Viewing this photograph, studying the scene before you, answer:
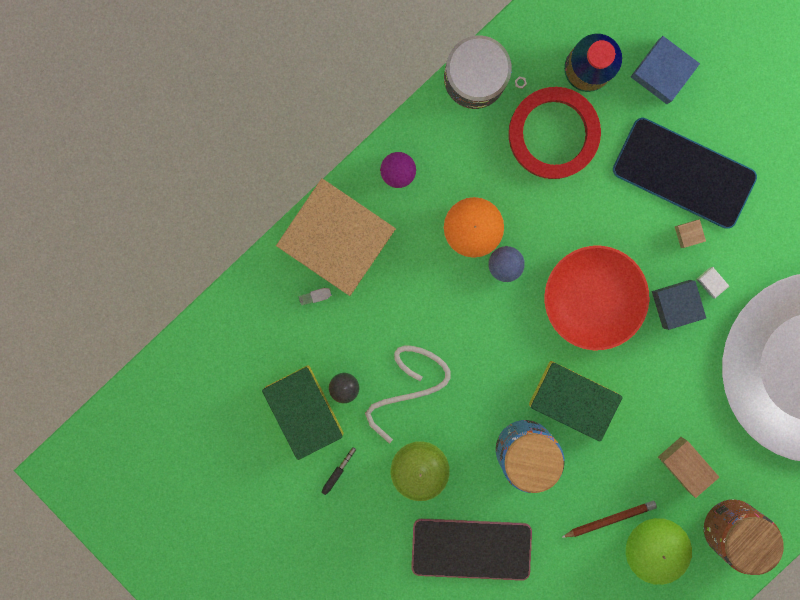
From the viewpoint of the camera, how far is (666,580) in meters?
1.985

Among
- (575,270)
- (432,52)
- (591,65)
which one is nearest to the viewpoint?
(591,65)

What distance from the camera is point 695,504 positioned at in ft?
6.700

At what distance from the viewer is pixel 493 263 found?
6.562 ft

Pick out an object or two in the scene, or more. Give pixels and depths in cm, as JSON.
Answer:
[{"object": "block", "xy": [665, 70], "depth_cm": 199.0}]

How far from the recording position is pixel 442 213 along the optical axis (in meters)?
2.034

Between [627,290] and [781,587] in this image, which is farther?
[781,587]

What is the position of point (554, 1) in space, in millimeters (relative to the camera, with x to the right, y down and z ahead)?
(184, -355, 2028)

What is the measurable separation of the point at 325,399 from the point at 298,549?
0.610 ft

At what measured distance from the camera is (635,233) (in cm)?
203.4

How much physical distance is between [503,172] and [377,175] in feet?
0.493

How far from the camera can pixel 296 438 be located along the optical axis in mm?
2001

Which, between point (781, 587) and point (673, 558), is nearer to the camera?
point (673, 558)

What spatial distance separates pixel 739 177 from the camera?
79.70 inches

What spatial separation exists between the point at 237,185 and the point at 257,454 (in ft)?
3.311

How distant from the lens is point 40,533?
2983 mm

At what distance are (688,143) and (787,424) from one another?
1.165ft

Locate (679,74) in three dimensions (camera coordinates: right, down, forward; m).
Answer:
(0.327, -0.263, 1.990)
